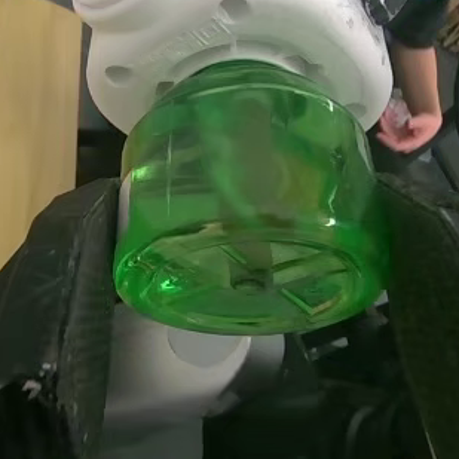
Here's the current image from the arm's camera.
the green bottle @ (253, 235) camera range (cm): 8.1
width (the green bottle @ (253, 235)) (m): 0.039
